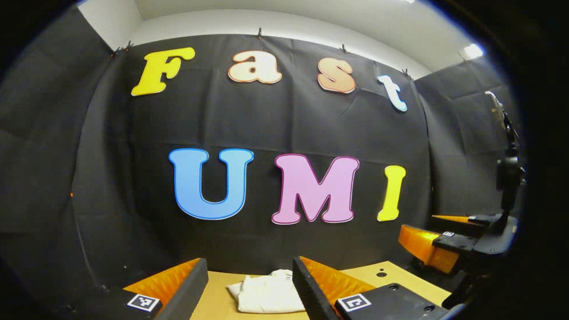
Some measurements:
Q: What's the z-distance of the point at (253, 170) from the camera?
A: 71.6 centimeters.
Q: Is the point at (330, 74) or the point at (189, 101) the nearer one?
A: The point at (189, 101).
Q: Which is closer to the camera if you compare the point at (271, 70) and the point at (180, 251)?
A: The point at (180, 251).
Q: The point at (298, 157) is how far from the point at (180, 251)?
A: 71.3 centimeters.
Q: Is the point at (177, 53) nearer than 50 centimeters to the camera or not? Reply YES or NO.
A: NO.
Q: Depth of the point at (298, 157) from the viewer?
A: 74.0 centimeters.
